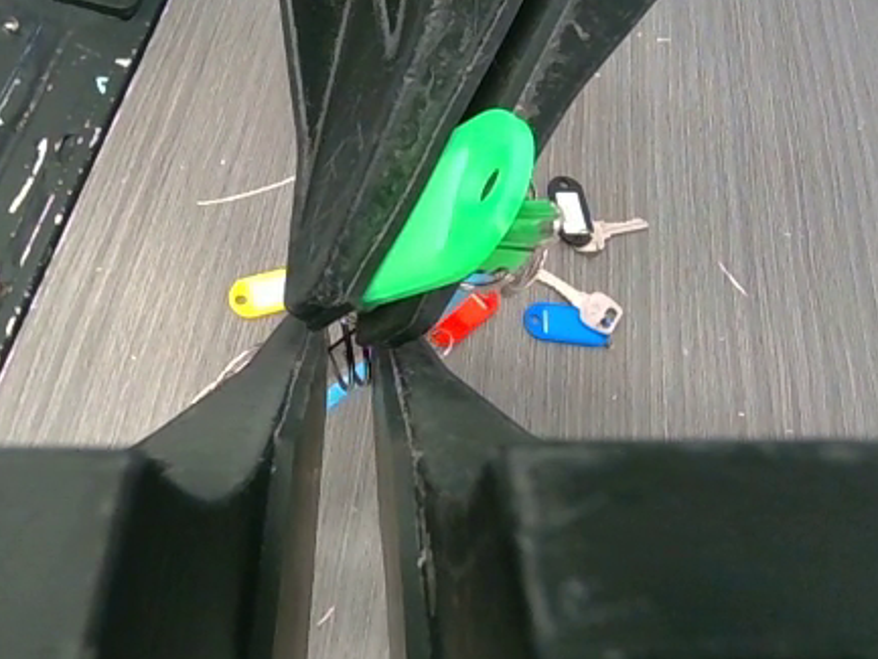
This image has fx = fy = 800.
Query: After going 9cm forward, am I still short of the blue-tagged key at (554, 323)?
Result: yes
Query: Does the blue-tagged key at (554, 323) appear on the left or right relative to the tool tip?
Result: right
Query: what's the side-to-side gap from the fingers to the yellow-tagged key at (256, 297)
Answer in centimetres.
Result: left by 5.2cm
